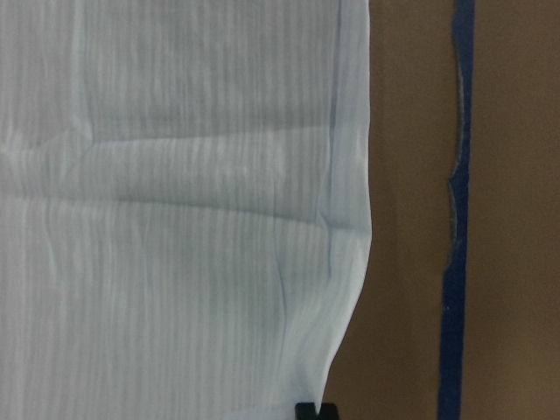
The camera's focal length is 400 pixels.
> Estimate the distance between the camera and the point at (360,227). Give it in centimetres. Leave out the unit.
17.9
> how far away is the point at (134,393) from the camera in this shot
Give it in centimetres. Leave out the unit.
18.5
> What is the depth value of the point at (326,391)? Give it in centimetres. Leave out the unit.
18.1
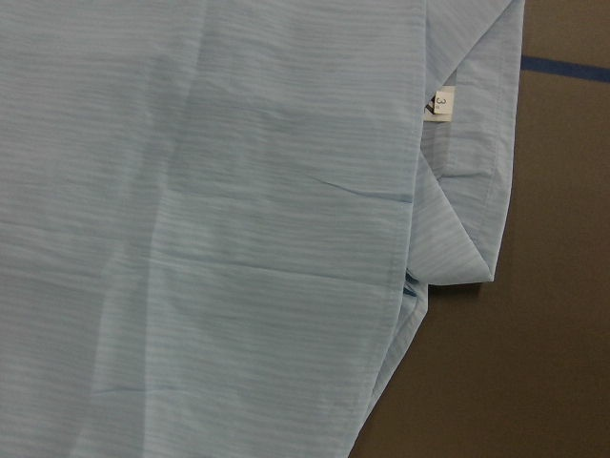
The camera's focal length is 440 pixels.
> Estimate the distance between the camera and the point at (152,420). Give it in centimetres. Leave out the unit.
25.8
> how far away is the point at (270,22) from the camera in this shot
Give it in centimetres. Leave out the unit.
30.2
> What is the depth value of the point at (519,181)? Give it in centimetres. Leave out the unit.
27.8
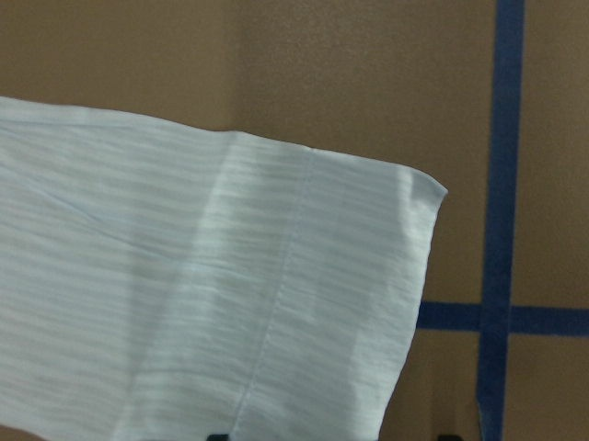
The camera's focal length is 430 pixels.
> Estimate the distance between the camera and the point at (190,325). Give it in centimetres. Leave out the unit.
15.4
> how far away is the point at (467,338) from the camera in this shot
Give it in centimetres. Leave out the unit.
15.2
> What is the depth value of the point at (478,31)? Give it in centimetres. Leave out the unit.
15.1
